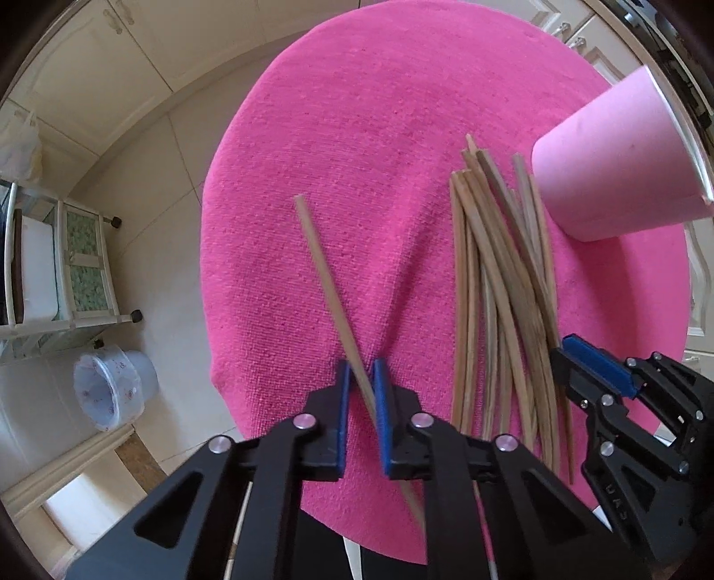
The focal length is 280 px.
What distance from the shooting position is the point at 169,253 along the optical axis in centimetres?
77.1

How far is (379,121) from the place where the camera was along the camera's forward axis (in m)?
0.124

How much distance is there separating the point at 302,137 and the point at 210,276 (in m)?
0.083

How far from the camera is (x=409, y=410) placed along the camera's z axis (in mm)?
87

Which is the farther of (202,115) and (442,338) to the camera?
(202,115)

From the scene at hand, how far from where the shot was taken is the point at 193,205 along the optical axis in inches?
30.56

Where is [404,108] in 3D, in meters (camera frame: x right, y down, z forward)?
(0.026, -0.106, 0.126)

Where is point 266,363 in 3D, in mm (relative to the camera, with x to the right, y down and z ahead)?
(-42, 30, 119)

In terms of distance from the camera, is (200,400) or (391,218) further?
(200,400)

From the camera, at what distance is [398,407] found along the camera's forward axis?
0.088m

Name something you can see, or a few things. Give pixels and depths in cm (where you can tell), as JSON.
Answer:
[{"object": "single wooden chopstick", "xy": [328, 290], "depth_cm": 12.0}, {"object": "pale plastic bin", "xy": [112, 388]}, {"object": "pink cloth", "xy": [366, 134], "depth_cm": 12.4}, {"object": "shelf rack", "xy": [54, 268]}, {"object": "upright pink cup", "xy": [616, 161]}]

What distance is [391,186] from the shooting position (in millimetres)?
125

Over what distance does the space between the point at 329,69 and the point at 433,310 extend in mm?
152

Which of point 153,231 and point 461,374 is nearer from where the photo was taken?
point 461,374

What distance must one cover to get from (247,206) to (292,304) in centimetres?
5.2

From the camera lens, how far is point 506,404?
0.123 m

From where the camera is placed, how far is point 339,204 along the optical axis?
123 mm

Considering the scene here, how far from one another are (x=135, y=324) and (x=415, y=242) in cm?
106.6
